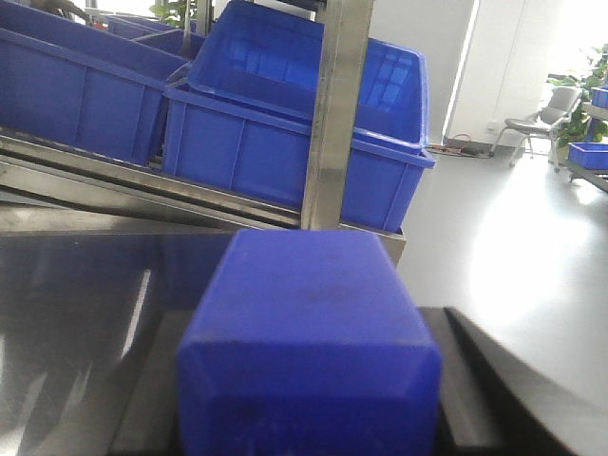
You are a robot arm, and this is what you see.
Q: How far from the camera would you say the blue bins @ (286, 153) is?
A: Looks like 32.2 in.
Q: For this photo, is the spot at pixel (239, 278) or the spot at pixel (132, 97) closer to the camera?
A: The spot at pixel (239, 278) is closer to the camera.
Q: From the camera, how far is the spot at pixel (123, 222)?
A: Estimated at 29.8 in.
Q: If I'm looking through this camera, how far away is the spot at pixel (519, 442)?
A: Around 2.8 in.
